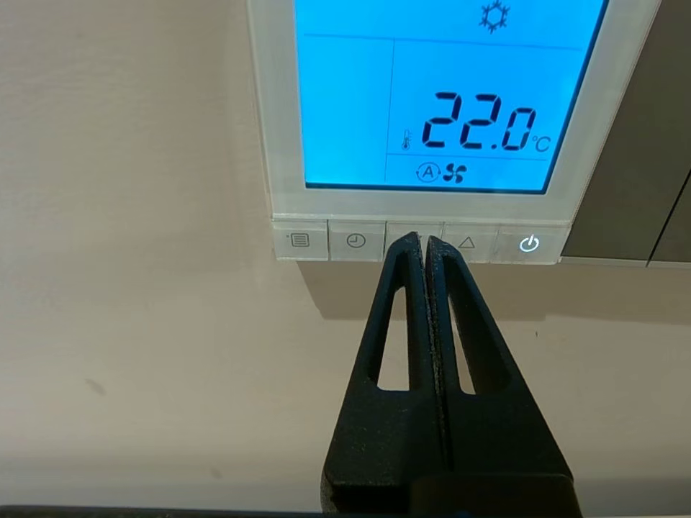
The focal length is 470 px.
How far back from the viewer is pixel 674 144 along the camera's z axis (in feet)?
0.380

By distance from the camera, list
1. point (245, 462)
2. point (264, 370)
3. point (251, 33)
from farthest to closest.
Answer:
1. point (245, 462)
2. point (264, 370)
3. point (251, 33)

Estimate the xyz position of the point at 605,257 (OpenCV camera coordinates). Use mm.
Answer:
(81, -1, 139)

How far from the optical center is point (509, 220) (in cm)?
12.9

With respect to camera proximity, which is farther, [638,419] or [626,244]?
[638,419]

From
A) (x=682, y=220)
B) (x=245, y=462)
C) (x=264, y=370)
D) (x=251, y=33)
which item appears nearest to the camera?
(x=251, y=33)

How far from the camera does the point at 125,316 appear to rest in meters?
0.184

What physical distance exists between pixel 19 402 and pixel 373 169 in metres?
0.205

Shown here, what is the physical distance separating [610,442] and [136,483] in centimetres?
26.6

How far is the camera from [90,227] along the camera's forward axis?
15.7 cm

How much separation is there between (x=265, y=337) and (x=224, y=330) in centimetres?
1.6

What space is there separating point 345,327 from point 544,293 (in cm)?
7.7

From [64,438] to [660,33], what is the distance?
0.958ft

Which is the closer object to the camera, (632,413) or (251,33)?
(251,33)

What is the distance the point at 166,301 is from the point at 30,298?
0.159 ft

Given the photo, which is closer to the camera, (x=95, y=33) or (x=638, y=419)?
(x=95, y=33)

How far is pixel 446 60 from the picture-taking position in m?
0.104

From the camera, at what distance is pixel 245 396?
0.713 feet

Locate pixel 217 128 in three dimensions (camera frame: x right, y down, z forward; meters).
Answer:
(-0.035, -0.036, 0.134)

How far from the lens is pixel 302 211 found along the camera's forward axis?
0.427ft

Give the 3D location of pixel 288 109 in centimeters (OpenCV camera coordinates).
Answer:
(-1.3, -3.5, 11.2)

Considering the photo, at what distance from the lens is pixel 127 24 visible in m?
0.118

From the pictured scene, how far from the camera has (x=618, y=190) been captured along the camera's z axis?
0.125m
